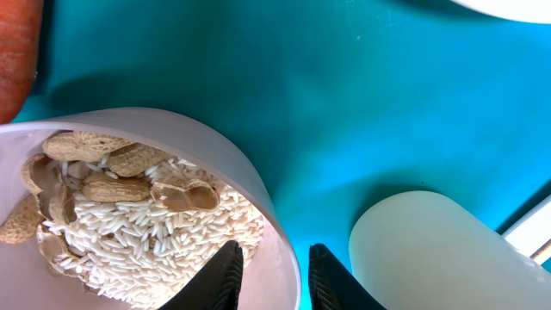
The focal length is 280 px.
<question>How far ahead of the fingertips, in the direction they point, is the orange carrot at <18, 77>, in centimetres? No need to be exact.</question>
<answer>2</answer>
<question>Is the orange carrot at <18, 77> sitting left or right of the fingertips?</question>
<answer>left</answer>
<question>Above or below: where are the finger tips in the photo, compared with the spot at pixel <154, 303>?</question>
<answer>Above.</answer>
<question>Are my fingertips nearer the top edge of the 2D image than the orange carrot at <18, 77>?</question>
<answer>No.</answer>
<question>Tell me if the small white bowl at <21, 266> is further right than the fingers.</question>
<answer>No.</answer>
